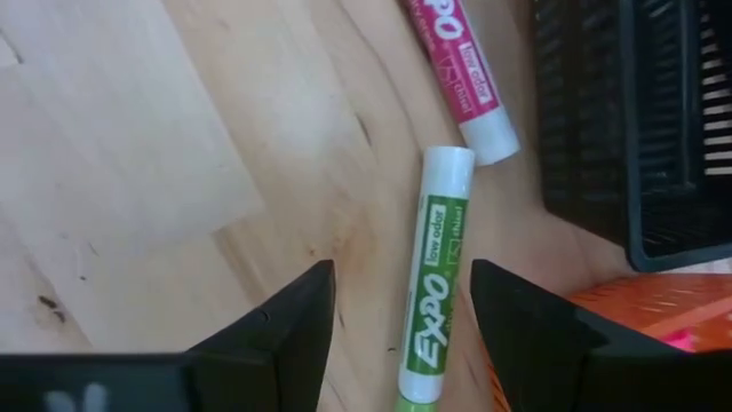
- the spot at pixel [251, 140] depth estimate: 0.13 m
- the spot at pixel [470, 134] observed depth: 0.14 m
- 3D dist the spot at pixel [456, 38] to the spot at pixel [597, 115]: 0.05 m
- the spot at pixel [367, 374] camera range: 0.14 m
- measured depth of the spot at pixel [597, 115]: 0.12 m
